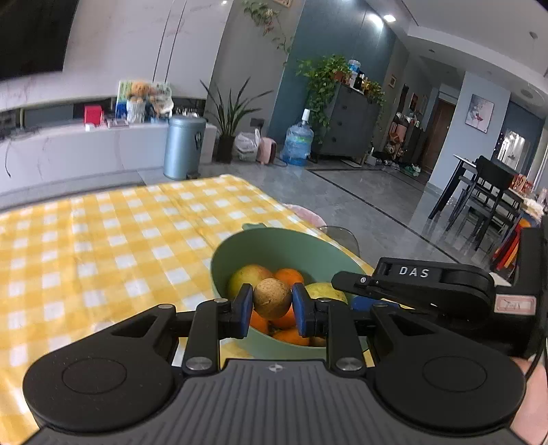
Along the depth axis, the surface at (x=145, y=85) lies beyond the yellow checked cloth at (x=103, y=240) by 1.064 metres.
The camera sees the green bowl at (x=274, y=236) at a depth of 0.355 metres.
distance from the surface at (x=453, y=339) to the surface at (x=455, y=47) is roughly 4.199 metres
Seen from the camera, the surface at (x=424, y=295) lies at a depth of 0.141 metres.
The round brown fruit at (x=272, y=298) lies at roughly 0.133 metres from the camera.
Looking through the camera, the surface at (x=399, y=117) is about 4.056 metres away.
